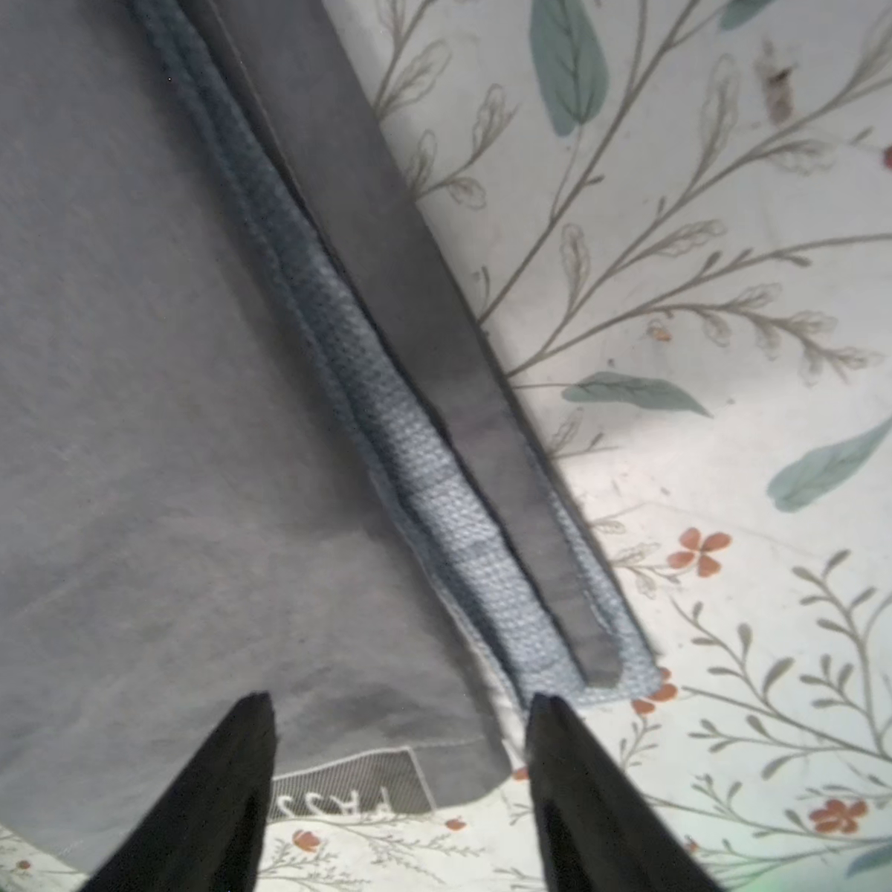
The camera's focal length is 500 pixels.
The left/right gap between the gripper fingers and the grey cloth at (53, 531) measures 9.2 cm left.
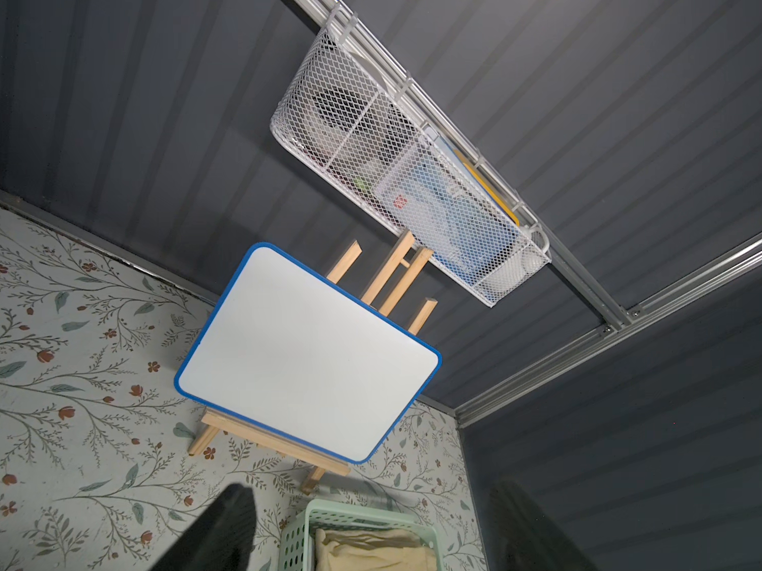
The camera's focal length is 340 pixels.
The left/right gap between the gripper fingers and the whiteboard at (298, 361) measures 8.9 cm left.
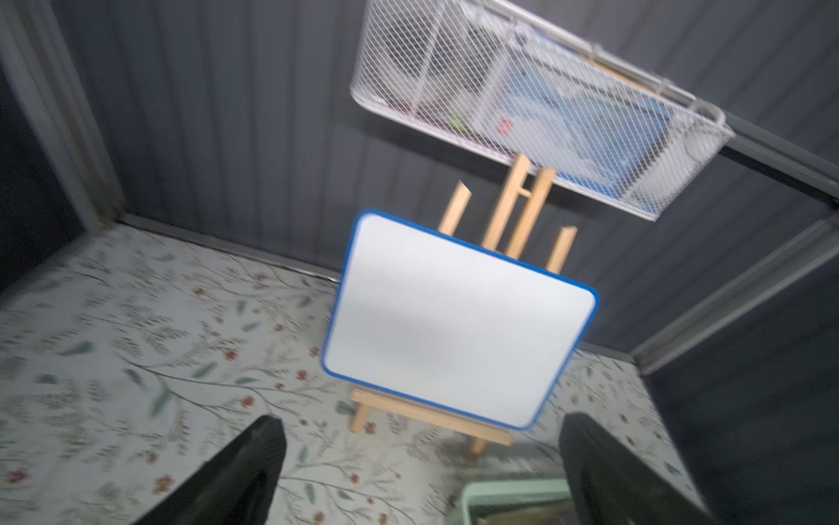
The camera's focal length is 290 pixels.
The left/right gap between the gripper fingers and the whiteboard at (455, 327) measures 4.5 cm right.
